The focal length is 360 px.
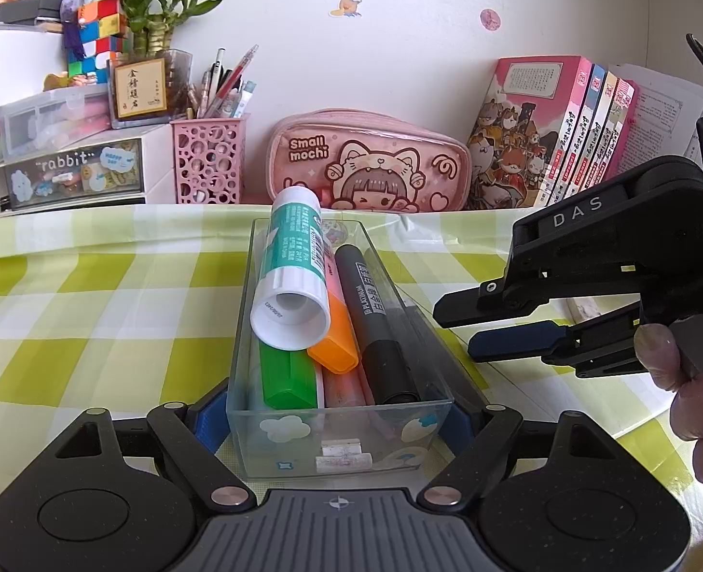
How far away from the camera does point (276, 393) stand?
0.111 metres

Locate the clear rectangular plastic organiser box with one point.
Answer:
[339, 429]

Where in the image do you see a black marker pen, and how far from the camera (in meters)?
(378, 328), 0.157 meters

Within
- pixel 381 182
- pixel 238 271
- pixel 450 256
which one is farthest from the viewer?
pixel 381 182

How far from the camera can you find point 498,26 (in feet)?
1.197

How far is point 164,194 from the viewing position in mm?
304

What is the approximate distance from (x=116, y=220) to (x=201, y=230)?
0.239 ft

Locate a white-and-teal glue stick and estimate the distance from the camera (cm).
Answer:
(293,275), 12.7 cm

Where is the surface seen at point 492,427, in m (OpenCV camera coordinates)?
(0.037, 0.036, 0.083)

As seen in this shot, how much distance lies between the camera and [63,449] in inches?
2.32

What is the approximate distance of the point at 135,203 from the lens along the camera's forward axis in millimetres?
252

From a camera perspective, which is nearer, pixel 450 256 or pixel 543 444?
pixel 543 444

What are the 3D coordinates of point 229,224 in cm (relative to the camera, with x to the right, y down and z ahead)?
(-9.9, -5.1, 28.1)

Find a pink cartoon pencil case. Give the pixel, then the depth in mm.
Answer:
[368,166], 350 mm

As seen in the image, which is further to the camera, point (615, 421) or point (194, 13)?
point (194, 13)

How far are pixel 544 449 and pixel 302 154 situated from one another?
32.1 centimetres

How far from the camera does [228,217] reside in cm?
27.7

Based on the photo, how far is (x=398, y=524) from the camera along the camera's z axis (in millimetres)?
51

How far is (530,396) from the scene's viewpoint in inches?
6.93

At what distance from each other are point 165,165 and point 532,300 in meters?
0.325

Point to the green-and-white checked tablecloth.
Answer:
[97,308]

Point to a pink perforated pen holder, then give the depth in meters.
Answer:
(208, 159), 0.338 meters

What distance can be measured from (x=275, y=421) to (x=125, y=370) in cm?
11.5
